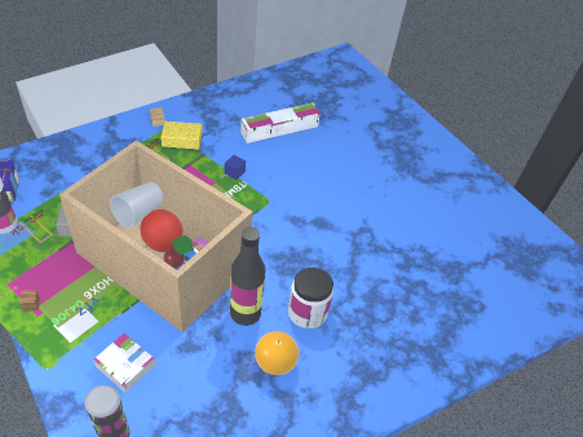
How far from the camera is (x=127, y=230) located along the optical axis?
49.40 inches

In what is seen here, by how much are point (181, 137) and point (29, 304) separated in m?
0.540

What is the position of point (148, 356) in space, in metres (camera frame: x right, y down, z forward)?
(-0.255, 0.244, 1.030)

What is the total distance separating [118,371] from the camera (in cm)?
100.3

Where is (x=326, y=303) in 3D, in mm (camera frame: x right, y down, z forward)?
(61, 152, 1084)

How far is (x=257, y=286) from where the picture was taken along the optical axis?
3.428 feet

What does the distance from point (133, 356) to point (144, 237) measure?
229 mm

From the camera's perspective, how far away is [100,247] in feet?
3.638

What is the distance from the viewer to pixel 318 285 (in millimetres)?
1083

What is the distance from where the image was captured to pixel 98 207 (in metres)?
1.180

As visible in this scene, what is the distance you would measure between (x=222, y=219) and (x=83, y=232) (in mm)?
269

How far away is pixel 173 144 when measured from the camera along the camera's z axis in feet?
4.691

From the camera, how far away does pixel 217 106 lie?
1.568m

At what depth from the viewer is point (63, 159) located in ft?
4.559

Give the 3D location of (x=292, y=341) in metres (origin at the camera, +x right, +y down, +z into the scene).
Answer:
(0.002, 0.215, 1.041)
